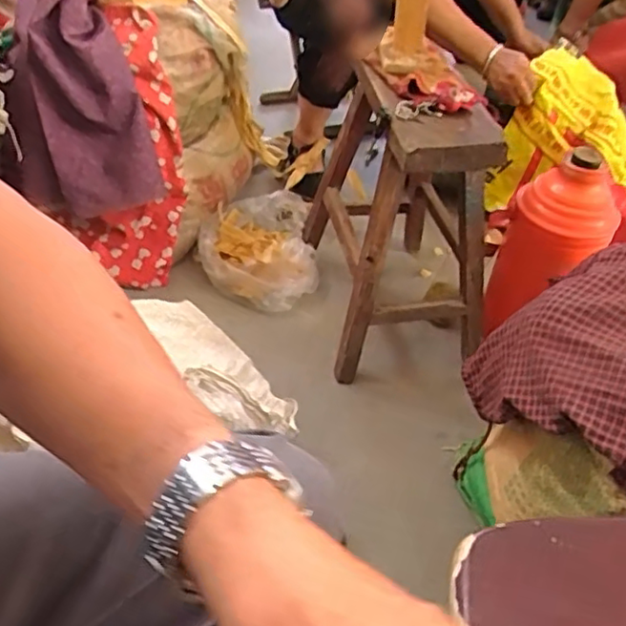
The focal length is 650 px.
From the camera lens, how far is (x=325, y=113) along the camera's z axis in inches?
54.65

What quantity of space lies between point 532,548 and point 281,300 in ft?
2.779

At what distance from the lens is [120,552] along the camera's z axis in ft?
1.244

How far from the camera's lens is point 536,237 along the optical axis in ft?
3.249

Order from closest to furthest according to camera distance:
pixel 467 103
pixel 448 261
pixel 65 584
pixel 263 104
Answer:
pixel 65 584 < pixel 467 103 < pixel 448 261 < pixel 263 104

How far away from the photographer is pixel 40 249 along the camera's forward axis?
0.977ft

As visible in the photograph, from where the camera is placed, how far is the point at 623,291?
70.8 centimetres

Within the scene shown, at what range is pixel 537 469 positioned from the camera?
73.8cm

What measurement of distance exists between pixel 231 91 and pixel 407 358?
0.644 metres

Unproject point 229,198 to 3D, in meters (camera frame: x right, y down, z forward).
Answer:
(-0.169, -0.230, 1.306)

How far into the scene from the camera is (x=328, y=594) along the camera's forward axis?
0.210 meters

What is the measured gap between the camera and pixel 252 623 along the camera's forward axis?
20.4 cm

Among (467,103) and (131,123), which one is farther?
(131,123)

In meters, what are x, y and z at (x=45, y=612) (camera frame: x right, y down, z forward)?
(-0.156, 0.174, 0.376)

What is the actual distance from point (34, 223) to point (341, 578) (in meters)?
0.215

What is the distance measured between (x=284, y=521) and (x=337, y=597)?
0.033 m

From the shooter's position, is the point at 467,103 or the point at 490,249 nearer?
the point at 467,103

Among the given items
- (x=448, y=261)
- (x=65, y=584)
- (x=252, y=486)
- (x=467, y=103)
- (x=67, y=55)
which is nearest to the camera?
(x=252, y=486)

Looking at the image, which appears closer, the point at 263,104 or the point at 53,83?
the point at 53,83

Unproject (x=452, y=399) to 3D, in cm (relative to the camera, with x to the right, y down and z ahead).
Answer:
(23.6, 14.6, 109.2)

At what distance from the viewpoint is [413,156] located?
0.832 meters

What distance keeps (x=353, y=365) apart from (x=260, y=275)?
11.23 inches

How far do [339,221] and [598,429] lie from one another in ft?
2.062
